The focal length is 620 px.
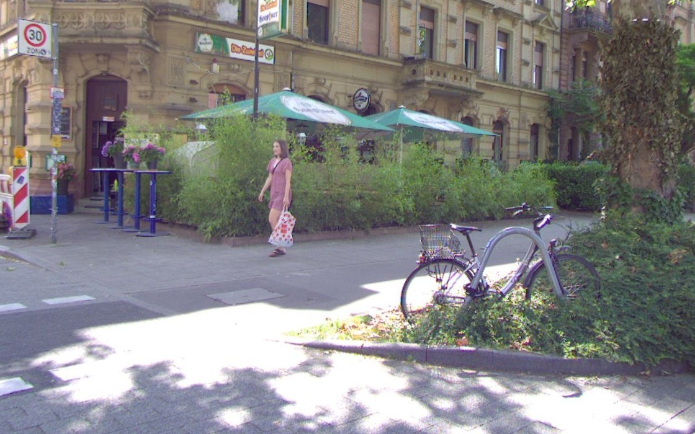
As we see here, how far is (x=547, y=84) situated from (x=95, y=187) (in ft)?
70.9

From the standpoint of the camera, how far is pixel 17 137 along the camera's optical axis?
58.5ft

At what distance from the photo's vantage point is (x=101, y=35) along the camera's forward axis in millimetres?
14225

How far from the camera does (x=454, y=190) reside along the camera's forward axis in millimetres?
14770

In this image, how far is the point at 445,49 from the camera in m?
24.0

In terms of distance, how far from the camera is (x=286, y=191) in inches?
377

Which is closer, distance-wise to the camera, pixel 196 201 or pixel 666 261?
pixel 666 261

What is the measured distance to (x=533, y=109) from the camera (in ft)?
94.8

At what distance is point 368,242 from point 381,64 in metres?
11.4

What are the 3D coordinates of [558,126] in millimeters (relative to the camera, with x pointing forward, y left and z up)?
(30441, -10162, 4265)

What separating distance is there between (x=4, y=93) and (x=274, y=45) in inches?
337

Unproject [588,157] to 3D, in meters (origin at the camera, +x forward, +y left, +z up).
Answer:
(8.29, -3.13, 0.75)

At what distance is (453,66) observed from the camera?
73.8 ft

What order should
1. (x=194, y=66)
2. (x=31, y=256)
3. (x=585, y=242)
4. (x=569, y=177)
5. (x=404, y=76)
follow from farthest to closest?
(x=404, y=76) → (x=569, y=177) → (x=194, y=66) → (x=31, y=256) → (x=585, y=242)

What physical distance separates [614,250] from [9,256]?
8370mm

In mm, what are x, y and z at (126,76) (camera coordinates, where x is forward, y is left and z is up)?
(15584, 5786, 3542)

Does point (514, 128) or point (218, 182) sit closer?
point (218, 182)

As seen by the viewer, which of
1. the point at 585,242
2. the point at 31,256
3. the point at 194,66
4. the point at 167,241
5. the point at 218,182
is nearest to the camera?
the point at 585,242

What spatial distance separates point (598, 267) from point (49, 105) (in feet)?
46.2

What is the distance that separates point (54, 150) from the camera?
15594mm

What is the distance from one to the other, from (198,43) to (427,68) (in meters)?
8.78

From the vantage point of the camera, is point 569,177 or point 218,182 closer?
point 218,182

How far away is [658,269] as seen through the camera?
583 cm
